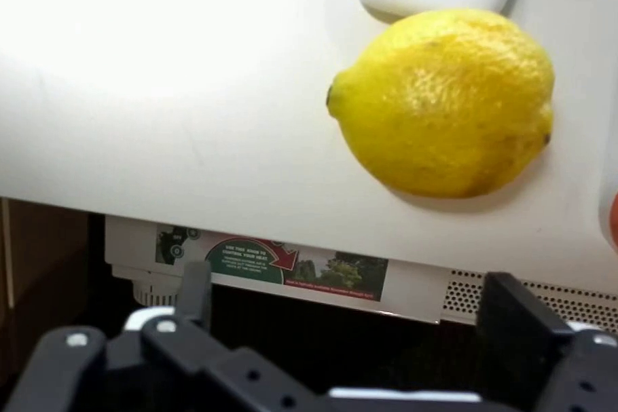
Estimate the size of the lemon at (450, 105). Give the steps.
Actual size ≈ 6.7 cm
Edge pixels: (382, 33), (517, 175)
Size in pixels = √((517 − 382)² + (175 − 33)²) = 196 px
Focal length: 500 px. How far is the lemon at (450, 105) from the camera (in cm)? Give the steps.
Depth = focal length × actual size / size in pixels = 500 × 6.7 / 196 = 17.1 cm
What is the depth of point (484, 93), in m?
0.16
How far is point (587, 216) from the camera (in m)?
0.22
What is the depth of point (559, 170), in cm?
21.2
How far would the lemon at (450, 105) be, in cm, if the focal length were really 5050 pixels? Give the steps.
Depth = focal length × actual size / size in pixels = 5050 × 6.7 / 196 = 172.6 cm
